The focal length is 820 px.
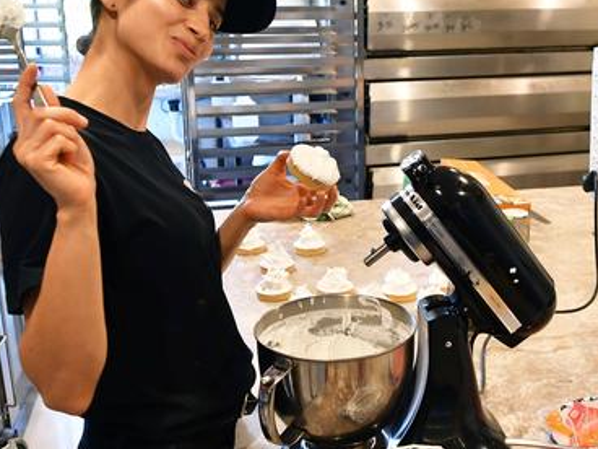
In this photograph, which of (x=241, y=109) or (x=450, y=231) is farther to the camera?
(x=241, y=109)

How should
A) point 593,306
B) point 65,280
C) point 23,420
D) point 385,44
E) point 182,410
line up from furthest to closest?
1. point 385,44
2. point 23,420
3. point 593,306
4. point 182,410
5. point 65,280

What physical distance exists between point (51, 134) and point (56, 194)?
7 cm

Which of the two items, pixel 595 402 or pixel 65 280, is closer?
pixel 65 280

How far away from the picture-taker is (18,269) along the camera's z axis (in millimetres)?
959

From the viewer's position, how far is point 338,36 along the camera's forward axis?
12.0ft

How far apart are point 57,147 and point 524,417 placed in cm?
88

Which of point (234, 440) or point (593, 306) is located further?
point (593, 306)

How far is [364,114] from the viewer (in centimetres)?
385

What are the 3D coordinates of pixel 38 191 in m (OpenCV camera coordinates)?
(-0.30, -0.04, 0.97)

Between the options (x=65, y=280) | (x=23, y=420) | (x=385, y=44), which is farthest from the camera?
(x=385, y=44)

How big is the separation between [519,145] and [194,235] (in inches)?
124

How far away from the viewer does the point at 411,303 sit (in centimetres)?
185

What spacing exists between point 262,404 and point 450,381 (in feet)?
0.92

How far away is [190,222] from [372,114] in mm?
2767

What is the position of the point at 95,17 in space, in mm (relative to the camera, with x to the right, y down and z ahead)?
(-276, -282, 1153)

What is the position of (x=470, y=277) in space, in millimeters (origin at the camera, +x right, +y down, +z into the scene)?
(245, 76, 1160)

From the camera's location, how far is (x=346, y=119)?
3.79 m

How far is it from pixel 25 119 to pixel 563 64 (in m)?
3.47

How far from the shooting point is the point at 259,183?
4.70 ft

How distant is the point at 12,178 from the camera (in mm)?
991

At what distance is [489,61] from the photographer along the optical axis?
387 centimetres

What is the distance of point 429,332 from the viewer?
119cm
